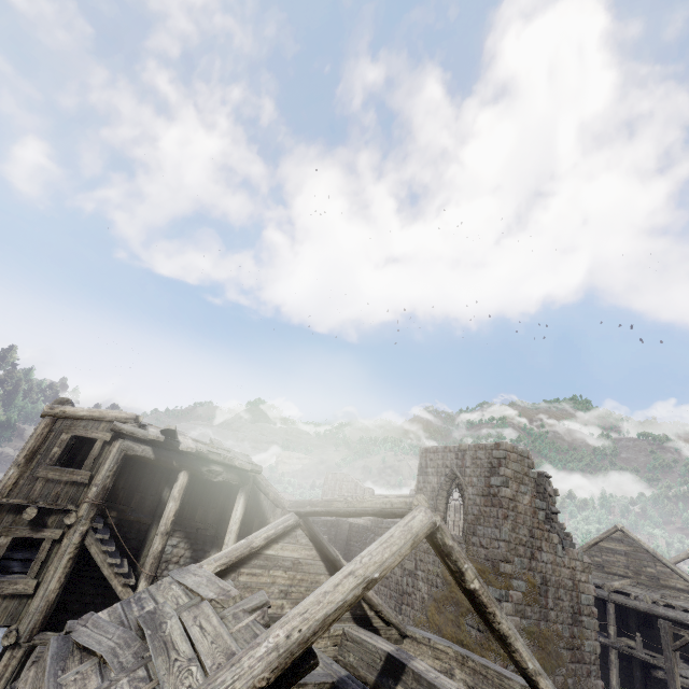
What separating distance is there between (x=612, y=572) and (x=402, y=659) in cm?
2321

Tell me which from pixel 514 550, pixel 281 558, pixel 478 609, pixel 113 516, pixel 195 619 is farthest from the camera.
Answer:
pixel 514 550

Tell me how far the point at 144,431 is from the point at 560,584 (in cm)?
1801

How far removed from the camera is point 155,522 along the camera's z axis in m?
12.8

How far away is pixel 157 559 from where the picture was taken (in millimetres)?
10812

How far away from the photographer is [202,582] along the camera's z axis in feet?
20.8

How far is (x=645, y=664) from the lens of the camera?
19.3 m

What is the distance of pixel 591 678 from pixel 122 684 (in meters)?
18.8

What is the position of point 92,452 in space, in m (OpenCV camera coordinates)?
(-7.95, 3.41, 10.85)

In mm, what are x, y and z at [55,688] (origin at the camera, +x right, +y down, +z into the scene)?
(-3858, 4590, 4598)

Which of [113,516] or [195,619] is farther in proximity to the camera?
[113,516]

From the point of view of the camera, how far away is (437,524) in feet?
19.8

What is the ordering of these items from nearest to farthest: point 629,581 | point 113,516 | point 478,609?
point 478,609
point 113,516
point 629,581

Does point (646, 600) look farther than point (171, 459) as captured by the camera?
Yes

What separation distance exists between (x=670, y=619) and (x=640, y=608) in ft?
4.19

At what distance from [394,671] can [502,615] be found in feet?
10.1

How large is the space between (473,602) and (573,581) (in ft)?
43.6

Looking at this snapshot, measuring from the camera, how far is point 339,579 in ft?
15.4

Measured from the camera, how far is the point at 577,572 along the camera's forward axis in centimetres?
1562

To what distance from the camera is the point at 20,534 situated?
31.1ft

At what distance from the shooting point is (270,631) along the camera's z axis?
4.06 meters

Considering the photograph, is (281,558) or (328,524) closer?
(281,558)

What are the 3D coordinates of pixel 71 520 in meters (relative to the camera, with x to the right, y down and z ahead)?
(-7.89, 5.09, 9.96)
